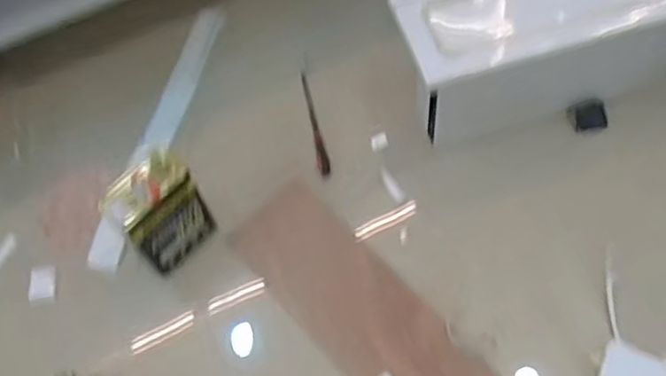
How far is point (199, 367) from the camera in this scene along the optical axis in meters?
1.36

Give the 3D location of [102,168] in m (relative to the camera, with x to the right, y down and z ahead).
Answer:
(-0.528, -0.046, 1.511)

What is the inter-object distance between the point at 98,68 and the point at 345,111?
1.956ft

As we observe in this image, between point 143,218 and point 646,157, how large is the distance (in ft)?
3.43

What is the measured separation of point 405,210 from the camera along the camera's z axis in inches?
55.64

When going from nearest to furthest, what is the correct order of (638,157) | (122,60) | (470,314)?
(470,314)
(638,157)
(122,60)

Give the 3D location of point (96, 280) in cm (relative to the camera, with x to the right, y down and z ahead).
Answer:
(-50.1, 19.6, 139.5)

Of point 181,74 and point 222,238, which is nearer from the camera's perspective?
point 222,238

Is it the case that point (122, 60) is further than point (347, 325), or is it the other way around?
point (122, 60)

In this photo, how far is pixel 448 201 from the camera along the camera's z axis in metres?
1.43

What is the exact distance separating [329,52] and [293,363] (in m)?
0.73

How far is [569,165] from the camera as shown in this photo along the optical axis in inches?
56.96

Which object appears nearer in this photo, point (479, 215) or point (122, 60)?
point (479, 215)

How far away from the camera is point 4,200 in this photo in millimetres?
1568

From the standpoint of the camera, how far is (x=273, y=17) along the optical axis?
1.64 metres

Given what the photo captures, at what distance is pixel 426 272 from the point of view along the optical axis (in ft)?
4.43

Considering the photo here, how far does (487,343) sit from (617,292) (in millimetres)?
278

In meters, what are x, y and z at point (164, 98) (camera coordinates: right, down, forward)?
(-0.407, -0.215, 1.593)

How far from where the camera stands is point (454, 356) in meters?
1.25

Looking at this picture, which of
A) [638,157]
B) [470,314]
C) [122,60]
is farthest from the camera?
[122,60]

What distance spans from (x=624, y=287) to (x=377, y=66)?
2.364 ft

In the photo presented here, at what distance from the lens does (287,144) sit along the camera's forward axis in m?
1.53

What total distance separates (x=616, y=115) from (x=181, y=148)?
0.98m
